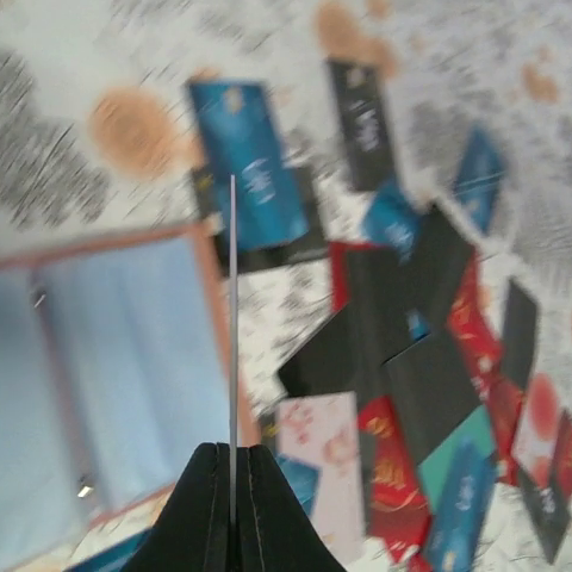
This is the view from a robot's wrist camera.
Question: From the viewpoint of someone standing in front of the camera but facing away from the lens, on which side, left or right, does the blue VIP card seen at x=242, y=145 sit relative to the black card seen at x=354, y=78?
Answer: left

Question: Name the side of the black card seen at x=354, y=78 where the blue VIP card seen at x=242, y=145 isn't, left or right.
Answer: right

